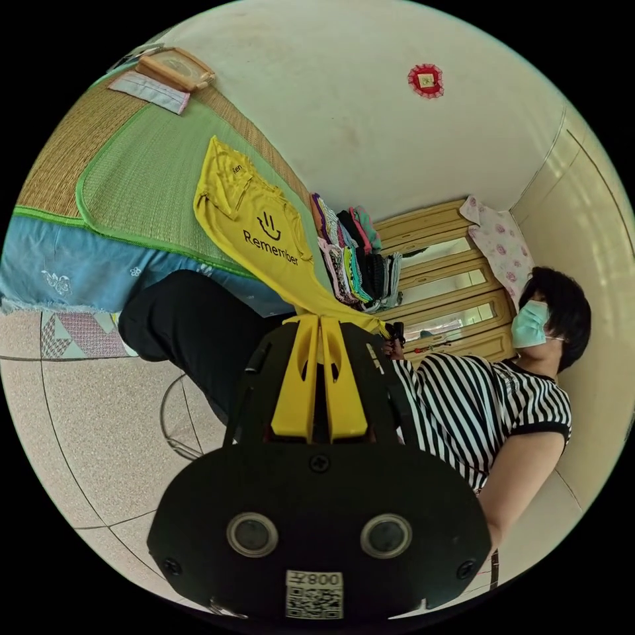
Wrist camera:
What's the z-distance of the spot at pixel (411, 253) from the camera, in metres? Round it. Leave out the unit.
1.6
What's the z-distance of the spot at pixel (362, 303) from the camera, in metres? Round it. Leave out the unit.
1.3
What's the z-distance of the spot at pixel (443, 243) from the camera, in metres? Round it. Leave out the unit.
1.5
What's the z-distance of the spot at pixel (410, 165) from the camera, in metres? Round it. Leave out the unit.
1.0
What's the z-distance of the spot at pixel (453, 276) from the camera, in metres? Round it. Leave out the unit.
1.5
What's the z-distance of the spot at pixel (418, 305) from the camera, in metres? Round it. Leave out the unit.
1.6
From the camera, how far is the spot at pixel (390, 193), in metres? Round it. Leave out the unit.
1.3
